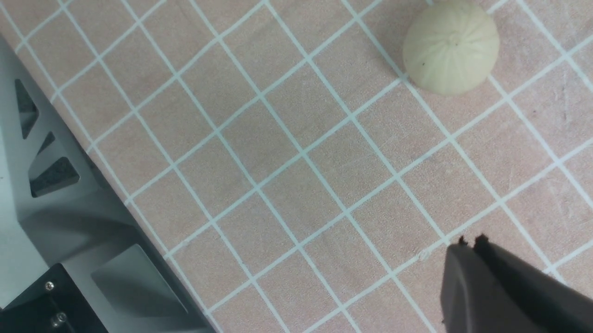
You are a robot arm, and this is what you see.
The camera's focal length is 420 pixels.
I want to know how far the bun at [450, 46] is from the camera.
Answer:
0.225 m
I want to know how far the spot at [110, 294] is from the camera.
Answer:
0.369 m
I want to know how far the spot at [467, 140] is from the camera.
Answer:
0.261 m
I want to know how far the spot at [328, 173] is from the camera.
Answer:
0.276 m
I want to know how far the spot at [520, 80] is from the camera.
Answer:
0.255 m
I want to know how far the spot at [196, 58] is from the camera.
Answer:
0.291 m
